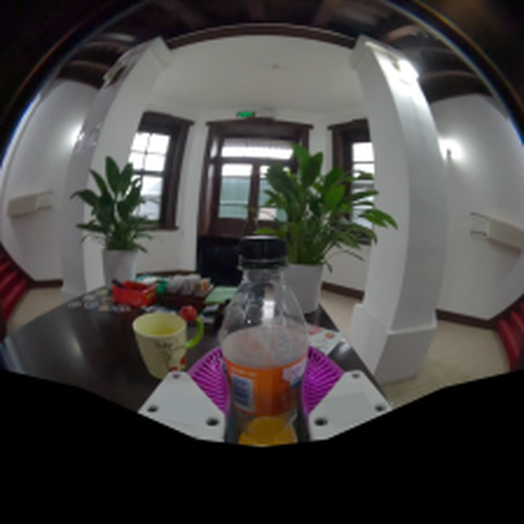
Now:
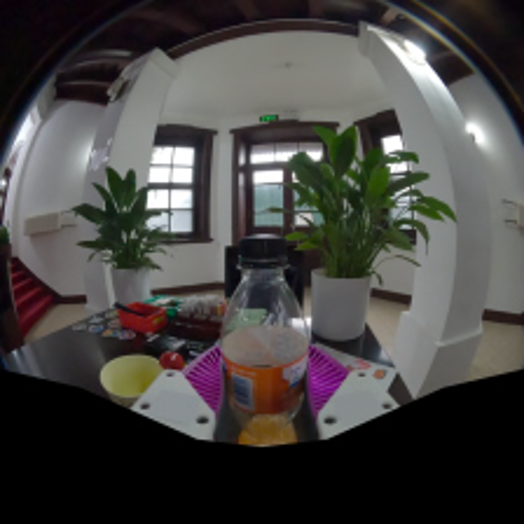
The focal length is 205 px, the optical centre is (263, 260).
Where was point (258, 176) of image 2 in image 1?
[227, 169]
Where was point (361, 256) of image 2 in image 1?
[316, 249]
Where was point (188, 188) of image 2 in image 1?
[159, 176]
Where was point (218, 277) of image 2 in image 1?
[182, 265]
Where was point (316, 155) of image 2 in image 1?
[287, 153]
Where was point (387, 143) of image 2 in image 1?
[357, 149]
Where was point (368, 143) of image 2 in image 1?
[339, 147]
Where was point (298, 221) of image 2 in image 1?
[261, 215]
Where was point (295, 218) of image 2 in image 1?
[259, 213]
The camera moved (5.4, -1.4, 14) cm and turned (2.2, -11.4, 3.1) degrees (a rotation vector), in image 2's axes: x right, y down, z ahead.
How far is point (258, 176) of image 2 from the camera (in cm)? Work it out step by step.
Match in image 1: (227, 169)
Lens distortion: too large to triangulate
Estimated depth ≈ 364.3 cm
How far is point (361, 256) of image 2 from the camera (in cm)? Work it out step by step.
Match in image 1: (316, 249)
Lens distortion: too large to triangulate
Estimated depth ≈ 47.0 cm
